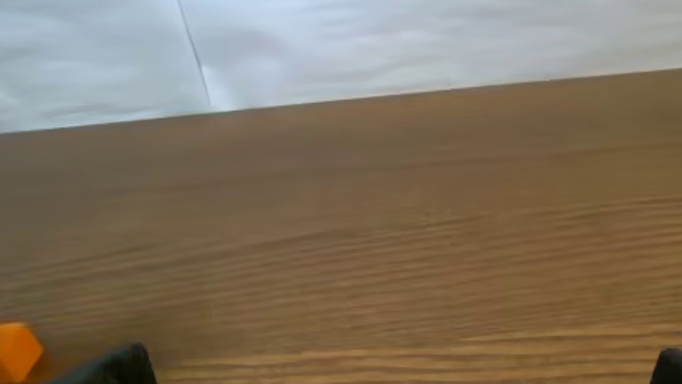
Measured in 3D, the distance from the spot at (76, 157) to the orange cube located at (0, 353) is 33.3 cm.
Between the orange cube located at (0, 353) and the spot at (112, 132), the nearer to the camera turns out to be the orange cube located at (0, 353).
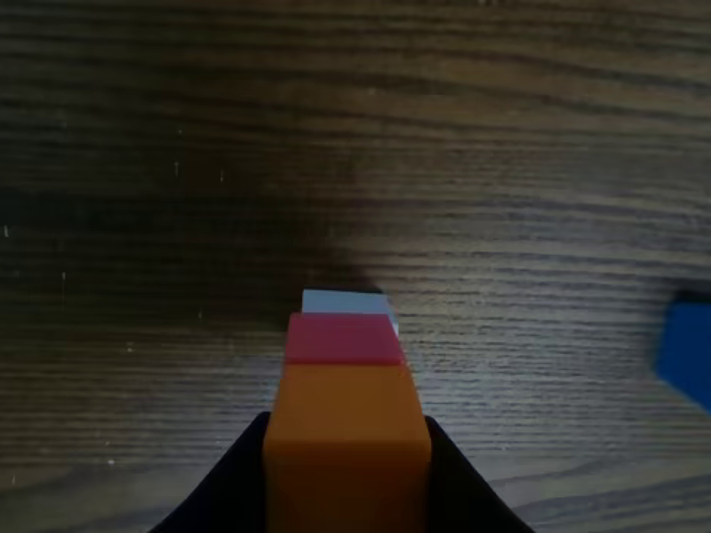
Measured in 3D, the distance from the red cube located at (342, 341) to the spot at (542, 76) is 9.8 cm.
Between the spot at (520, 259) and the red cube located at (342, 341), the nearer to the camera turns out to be the red cube located at (342, 341).
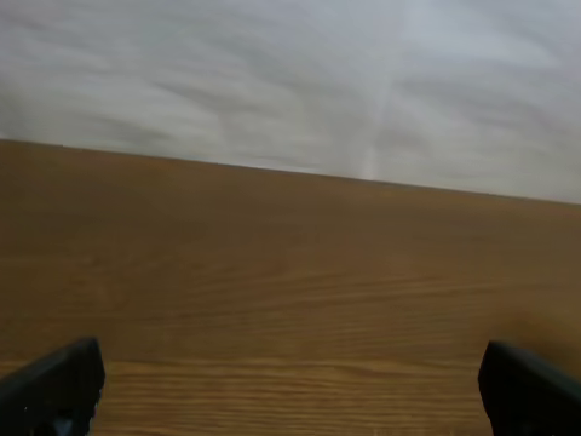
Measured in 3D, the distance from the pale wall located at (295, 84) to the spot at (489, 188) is 42.2 cm.
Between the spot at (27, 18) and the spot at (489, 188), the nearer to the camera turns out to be the spot at (27, 18).
